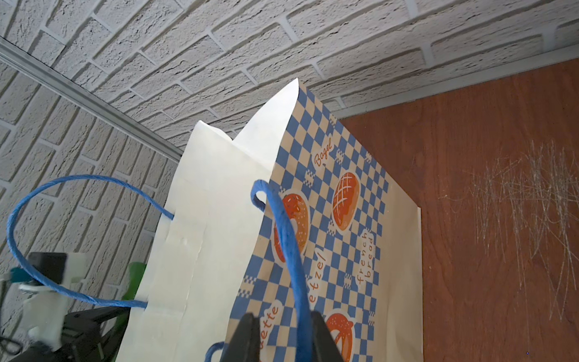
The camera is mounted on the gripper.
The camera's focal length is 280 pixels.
In camera coordinates, the spot at [398, 200] has a depth of 32.8 centimetres.
The camera is separated from the spot at [483, 228] by 34.2 centimetres.
The camera sees the spot at [420, 282] at a depth of 35.1 centimetres.
The direct distance between the spot at [557, 131] and the spot at [421, 332] works out to 27.3 centimetres.
The spot at [482, 224] and the spot at [528, 13] are 25.8 centimetres apart.
From the viewpoint of this photo, the spot at [528, 13] is 35.7 centimetres away.
The spot at [483, 228] lies at a distance from the spot at [398, 200] of about 11.2 centimetres.
Relative to the camera, the spot at [482, 224] sits at a depth of 34.5 centimetres.
